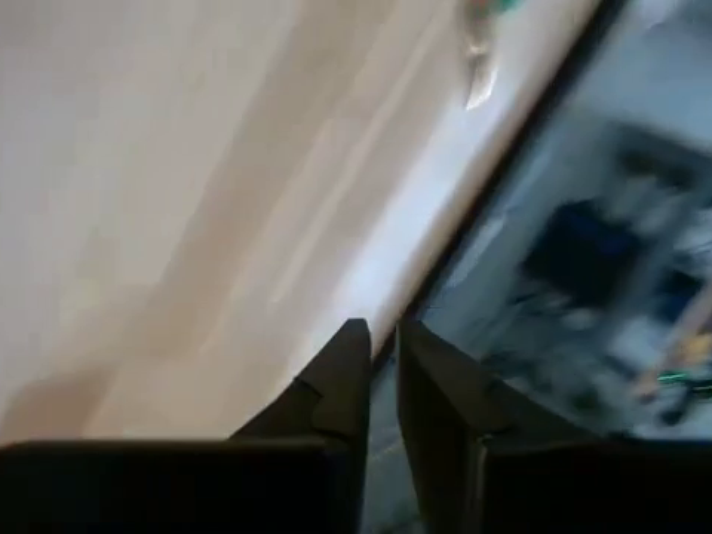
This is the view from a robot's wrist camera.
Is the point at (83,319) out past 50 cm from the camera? No
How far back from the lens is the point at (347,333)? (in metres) About 0.096 m.
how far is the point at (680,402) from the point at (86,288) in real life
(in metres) Around 3.351 m.
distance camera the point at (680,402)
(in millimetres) Looks like 2814 mm.
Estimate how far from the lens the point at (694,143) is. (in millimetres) About 2692 mm from the camera.
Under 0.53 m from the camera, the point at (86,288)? Yes
